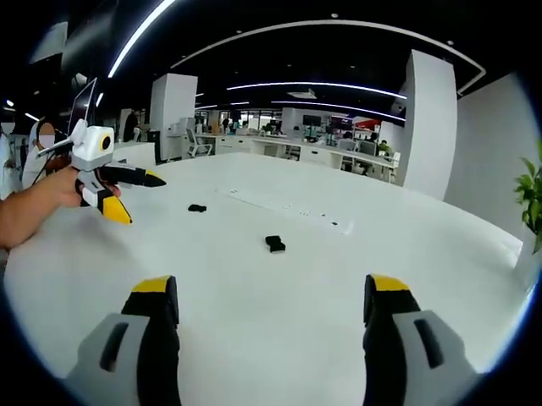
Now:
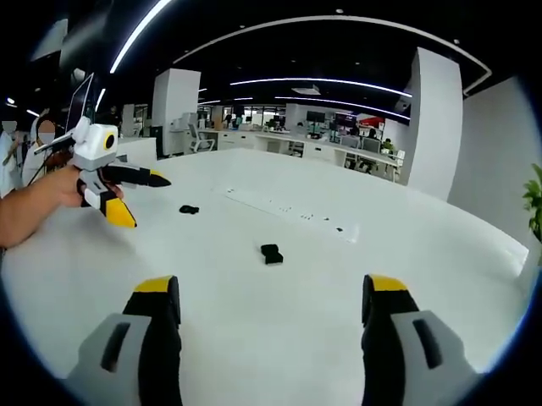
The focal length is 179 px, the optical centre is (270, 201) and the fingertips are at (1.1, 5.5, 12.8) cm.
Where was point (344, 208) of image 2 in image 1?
[340, 206]
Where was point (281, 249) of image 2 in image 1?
[283, 239]
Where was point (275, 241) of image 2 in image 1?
[278, 233]
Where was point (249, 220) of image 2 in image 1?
[252, 216]
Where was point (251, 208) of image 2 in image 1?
[254, 206]
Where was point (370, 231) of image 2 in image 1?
[364, 225]
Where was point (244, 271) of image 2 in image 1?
[245, 267]
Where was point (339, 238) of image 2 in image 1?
[334, 230]
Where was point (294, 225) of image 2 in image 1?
[294, 220]
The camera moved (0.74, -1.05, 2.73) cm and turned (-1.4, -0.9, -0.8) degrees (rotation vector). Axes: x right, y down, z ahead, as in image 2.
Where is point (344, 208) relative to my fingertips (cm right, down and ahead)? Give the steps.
In image 1: (340, 206)
Lens distortion: small
Corrected for the turn = (340, 206) rotated by (1.4, 0.9, 0.8) degrees = (343, 203)
Shift in y = 203 − 208 = -5 px, too small to triangulate
Depth by eye ≈ 33.8 cm
Right of the camera ≈ 14.8 cm
Down from the camera ≈ 1.4 cm
From the fingertips = (right, down, depth) − fingertips = (14.8, 1.4, 33.8) − (1.1, 5.5, 12.8) = (13.7, -4.1, 21.0) cm
Between the fingers? no
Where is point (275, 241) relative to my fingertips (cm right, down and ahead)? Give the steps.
In image 1: (278, 233)
Lens distortion: small
Corrected for the turn = (278, 233) rotated by (1.4, 0.9, 0.8) degrees = (280, 229)
Shift in y = 229 − 241 = -12 px
Pixels from centre = 229 − 201 = 28 px
Depth = (focal length × move down − pixels from centre × move ahead) / shift = (179 × (-1.05) − 28 × 2.73) / (-12) = (-187.95 − 76.44) / (-12) = -264.39 / (-12) = 22.0 cm
Right of the camera = (x − centre x) × depth / focal length = (275 − 270) × 22.0 / 179 = 0.6 cm
Down from the camera = (y − centre y) × depth / focal length = (241 − 201) × 22.0 / 179 = 4.9 cm
From the fingertips = (right, down, depth) − fingertips = (0.6, 4.9, 22.0) − (1.1, 5.5, 12.8) = (-0.5, -0.6, 9.2) cm
Between the fingers? no
